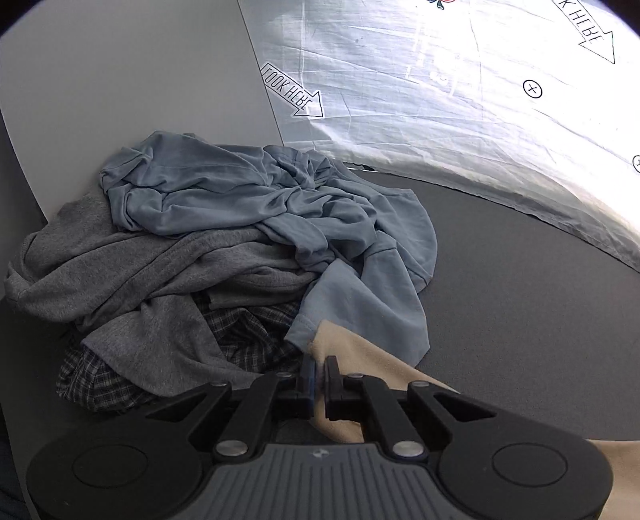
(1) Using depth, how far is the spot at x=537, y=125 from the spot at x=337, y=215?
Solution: The straight-line distance between the spot at x=537, y=125 and the spot at x=337, y=215 is 33.5 cm.
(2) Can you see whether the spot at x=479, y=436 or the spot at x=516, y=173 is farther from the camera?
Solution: Between the spot at x=479, y=436 and the spot at x=516, y=173, the greater distance from the camera belongs to the spot at x=516, y=173.
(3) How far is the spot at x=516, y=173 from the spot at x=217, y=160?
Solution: The distance separating the spot at x=516, y=173 and the spot at x=217, y=160 is roughly 43.3 cm.
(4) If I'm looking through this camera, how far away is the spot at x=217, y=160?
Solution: The camera depth at the spot at x=217, y=160 is 29.8 cm.
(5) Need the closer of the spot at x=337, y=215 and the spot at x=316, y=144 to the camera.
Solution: Between the spot at x=337, y=215 and the spot at x=316, y=144, the one closer to the camera is the spot at x=337, y=215.
